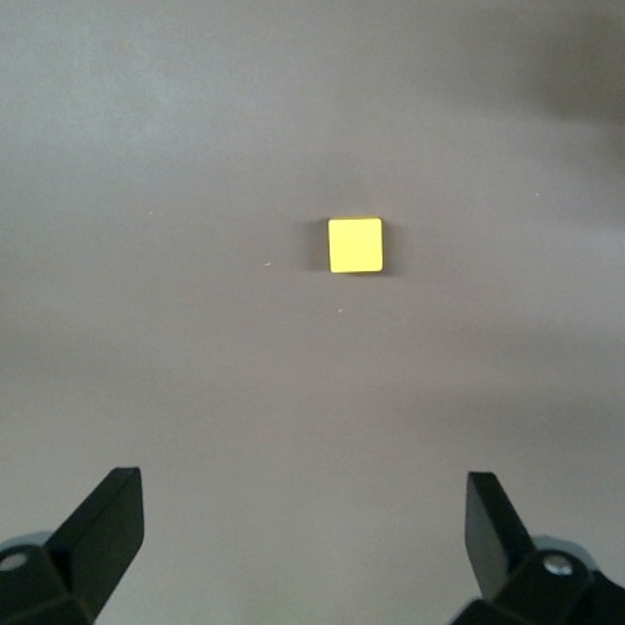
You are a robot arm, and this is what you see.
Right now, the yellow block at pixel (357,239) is 373 millimeters from the gripper tips.
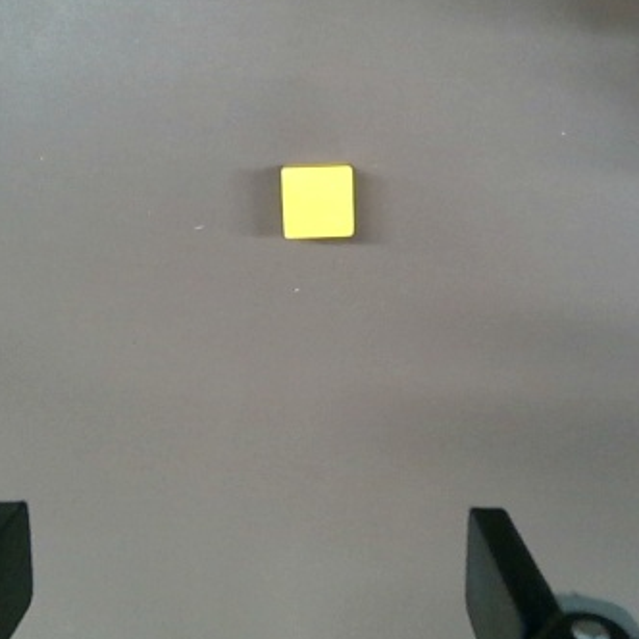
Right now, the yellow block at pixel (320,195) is 373 millimeters from the gripper tips.
